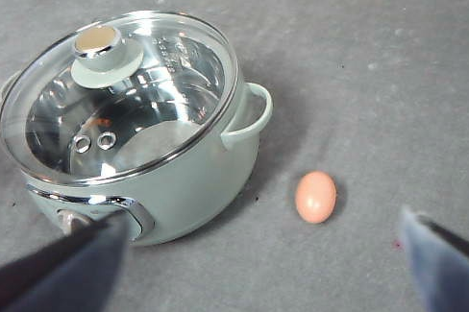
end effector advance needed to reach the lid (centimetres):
38
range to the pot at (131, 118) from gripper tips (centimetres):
44
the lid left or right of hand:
left
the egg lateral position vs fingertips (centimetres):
right 4
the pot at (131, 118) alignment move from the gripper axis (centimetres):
left 17, down 10
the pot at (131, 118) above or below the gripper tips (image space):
above
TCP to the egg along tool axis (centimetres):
28
